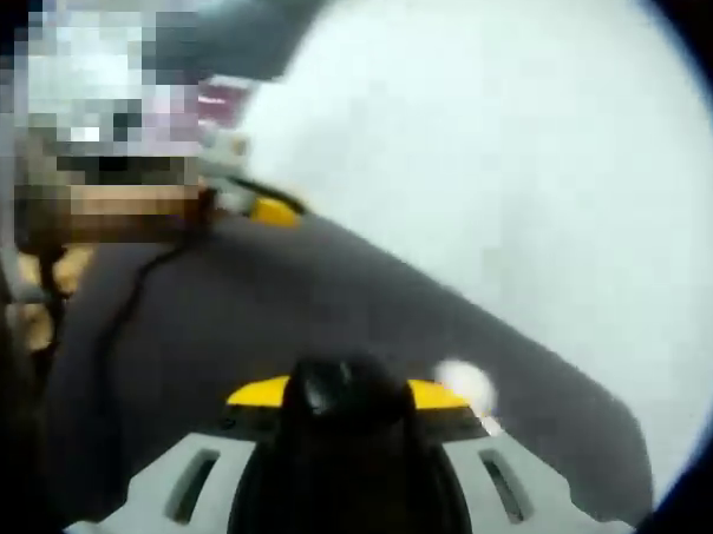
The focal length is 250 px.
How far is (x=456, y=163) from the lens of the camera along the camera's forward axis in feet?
1.976

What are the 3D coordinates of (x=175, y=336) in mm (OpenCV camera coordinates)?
(-143, 55, 155)

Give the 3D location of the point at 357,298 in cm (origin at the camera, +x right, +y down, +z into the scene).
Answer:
(0.1, 4.6, 35.7)

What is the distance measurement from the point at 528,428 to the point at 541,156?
0.565 meters

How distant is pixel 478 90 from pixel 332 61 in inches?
34.73

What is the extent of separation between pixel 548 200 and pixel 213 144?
0.646 meters

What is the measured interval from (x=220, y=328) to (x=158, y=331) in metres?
0.057

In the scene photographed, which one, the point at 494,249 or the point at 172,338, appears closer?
the point at 172,338

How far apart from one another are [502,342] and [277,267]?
40.2 cm

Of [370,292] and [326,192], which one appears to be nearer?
[370,292]

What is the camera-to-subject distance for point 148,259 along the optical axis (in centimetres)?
22.9

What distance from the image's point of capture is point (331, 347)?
9.01 inches

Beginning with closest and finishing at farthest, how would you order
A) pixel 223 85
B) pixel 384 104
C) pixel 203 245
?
pixel 203 245 < pixel 223 85 < pixel 384 104

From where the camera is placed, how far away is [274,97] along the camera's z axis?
4.705 feet

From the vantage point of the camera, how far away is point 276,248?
1.430ft

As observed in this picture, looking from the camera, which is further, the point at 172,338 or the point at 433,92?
the point at 433,92

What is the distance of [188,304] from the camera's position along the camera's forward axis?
0.198 metres

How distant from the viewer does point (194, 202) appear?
0.293m

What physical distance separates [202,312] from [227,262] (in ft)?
0.426

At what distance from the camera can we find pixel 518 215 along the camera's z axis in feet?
1.603

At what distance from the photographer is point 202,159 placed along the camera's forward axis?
26.1cm

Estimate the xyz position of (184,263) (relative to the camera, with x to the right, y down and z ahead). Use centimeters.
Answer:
(-21.5, -0.5, 26.1)

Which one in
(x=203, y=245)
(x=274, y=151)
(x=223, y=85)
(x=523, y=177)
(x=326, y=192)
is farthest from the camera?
(x=274, y=151)
